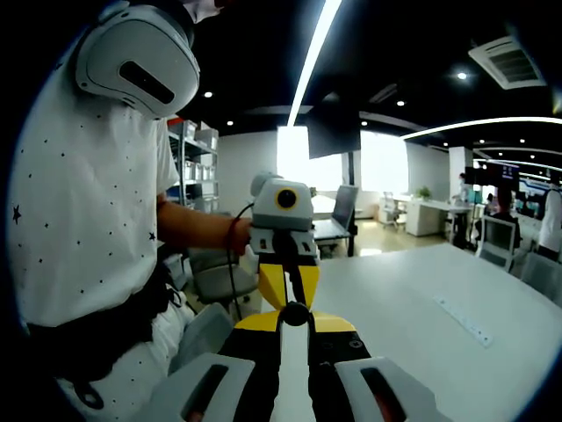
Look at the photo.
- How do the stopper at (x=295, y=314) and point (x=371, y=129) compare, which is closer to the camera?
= stopper at (x=295, y=314)
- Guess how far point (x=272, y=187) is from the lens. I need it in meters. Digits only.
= 0.2
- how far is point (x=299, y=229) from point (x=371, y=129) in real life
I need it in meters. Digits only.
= 5.4
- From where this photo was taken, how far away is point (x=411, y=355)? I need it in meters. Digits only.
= 0.3
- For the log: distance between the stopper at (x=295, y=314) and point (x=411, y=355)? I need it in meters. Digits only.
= 0.4
